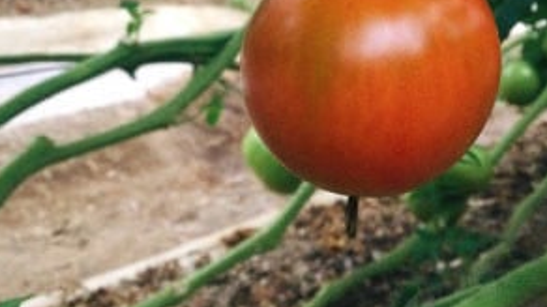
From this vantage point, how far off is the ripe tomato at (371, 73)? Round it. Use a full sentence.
The range from the camera to the ripe tomato at (371, 73) is 44 centimeters.
